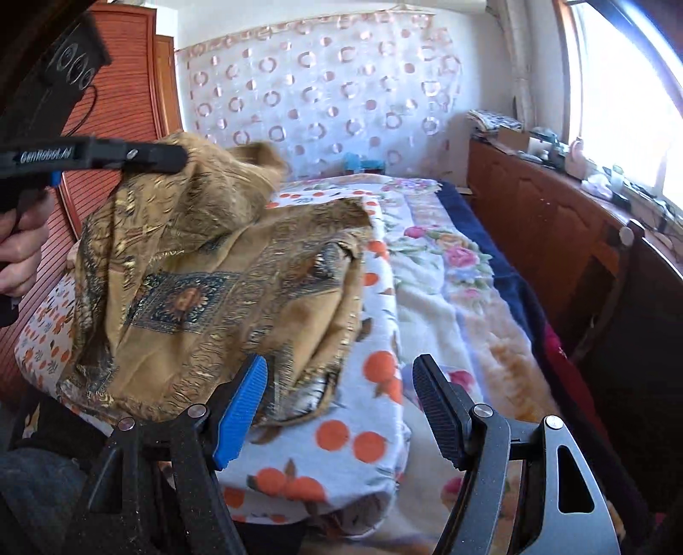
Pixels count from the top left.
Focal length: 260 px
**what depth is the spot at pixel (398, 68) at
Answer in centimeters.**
140.4 cm.

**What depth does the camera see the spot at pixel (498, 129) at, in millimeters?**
1305 mm.

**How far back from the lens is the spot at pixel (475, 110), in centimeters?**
149.1 cm.

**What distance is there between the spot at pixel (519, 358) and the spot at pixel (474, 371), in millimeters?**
116 mm.

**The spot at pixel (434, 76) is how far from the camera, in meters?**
1.398 m.

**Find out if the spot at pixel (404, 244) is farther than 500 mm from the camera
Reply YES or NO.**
YES.

